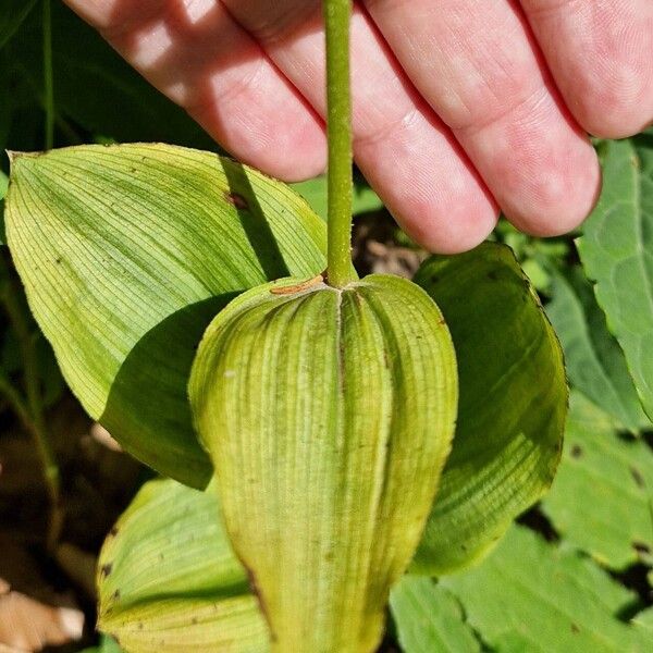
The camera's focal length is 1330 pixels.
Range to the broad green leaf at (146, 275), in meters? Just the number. 0.242
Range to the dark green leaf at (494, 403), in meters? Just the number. 0.249
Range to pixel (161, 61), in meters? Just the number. 0.264
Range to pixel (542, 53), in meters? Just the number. 0.276
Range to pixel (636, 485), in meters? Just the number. 0.314
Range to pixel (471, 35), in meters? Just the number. 0.273
